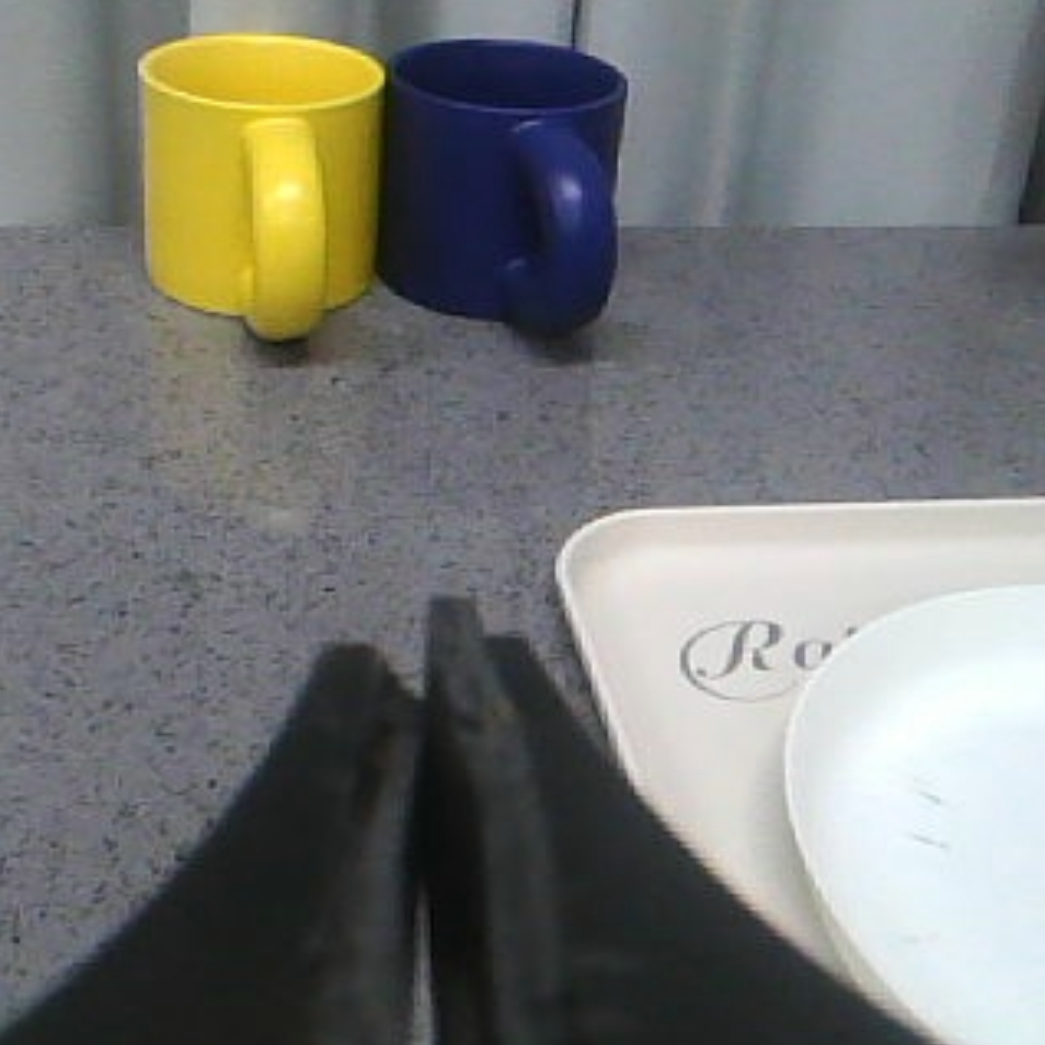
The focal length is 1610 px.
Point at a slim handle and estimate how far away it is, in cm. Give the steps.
Pixel: (557, 287)
Opposite edges: (555, 335), (570, 128)
Size in the image = sqrt((570 - 555)^2 + (335 - 128)^2) = 208 px
Physical size ≈ 7.2 cm
Depth = focal length * physical size / size in the image = 1610 * 7.2 / 208 = 55.7 cm
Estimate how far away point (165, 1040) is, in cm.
6.8
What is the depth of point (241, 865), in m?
0.09
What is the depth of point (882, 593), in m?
0.44
